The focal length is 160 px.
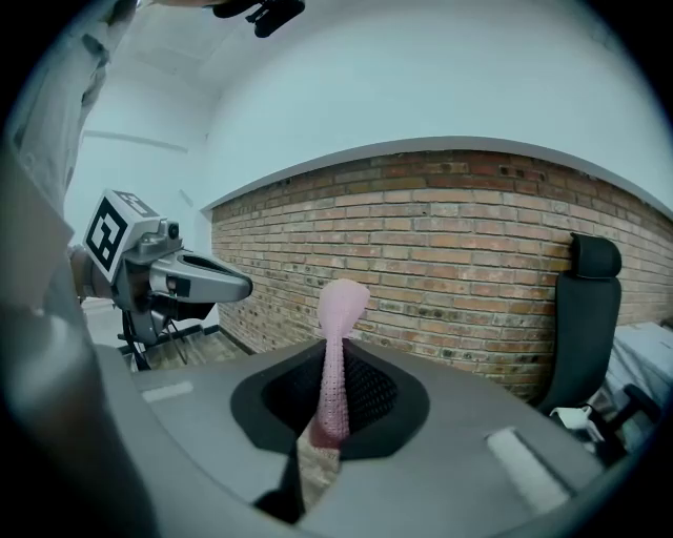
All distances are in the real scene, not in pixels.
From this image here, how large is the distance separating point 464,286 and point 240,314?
1.656 meters

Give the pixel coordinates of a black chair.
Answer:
[587, 315]

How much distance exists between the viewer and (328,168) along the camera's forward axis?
0.745 metres

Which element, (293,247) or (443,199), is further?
(293,247)

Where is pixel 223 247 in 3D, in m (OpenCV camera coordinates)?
(-1.128, -0.170, 1.375)

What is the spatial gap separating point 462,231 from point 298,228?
79.2 centimetres

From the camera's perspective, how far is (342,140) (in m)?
0.542

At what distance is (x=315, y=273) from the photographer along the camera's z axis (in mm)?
841

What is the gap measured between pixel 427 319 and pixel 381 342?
241mm

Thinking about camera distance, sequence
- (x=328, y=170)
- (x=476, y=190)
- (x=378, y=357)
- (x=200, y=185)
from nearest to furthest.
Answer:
(x=378, y=357), (x=476, y=190), (x=328, y=170), (x=200, y=185)

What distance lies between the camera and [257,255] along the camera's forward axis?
3.576 ft

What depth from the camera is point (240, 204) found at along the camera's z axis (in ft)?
3.833

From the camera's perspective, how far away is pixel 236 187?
92.8 cm

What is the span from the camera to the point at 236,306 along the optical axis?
1.339 meters

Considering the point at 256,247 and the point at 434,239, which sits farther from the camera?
the point at 256,247

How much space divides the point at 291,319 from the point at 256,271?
0.462 metres

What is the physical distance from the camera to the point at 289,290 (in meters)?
0.951

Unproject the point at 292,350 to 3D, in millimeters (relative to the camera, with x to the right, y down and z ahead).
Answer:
(-27, 54, 90)
